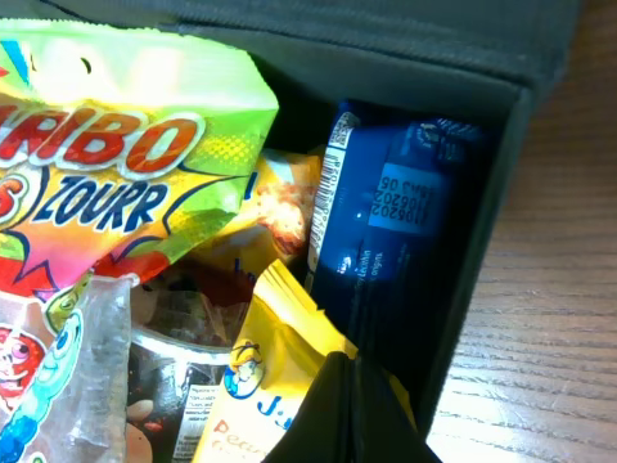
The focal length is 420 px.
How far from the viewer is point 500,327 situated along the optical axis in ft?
0.471

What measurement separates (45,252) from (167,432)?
0.182 ft

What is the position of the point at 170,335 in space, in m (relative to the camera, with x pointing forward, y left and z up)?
(0.113, 0.036, -0.027)

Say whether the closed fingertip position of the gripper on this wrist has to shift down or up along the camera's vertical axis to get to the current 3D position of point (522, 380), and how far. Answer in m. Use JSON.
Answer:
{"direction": "down", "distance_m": 0.019}

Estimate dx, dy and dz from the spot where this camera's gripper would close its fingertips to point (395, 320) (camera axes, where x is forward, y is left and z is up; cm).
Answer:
(1.0, -1.4, 1.2)

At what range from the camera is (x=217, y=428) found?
0.347 ft

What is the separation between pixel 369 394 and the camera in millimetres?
72

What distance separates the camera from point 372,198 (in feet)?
0.341

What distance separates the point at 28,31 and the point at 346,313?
12.3 centimetres

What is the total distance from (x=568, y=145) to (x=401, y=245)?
0.245 feet

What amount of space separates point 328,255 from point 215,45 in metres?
0.063

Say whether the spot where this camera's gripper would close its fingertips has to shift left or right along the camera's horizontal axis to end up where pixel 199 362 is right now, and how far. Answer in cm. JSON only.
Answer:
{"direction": "left", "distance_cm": 3.6}

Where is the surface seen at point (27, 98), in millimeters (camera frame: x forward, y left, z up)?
(137, 87, 42)

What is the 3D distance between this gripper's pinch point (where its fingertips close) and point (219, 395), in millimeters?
33

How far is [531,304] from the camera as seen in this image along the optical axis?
0.456 ft

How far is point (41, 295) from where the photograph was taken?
108mm

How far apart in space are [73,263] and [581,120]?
155 mm

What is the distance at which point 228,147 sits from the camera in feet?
0.380

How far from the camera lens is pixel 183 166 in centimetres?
11.5

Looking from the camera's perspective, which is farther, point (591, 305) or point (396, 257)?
point (591, 305)

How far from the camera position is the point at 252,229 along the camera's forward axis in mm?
125

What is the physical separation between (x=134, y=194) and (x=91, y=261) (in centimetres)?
2.0

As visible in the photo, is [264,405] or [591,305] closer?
[264,405]

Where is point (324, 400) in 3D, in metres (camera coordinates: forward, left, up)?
(0.071, -0.003, -0.029)

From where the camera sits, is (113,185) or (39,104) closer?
(113,185)
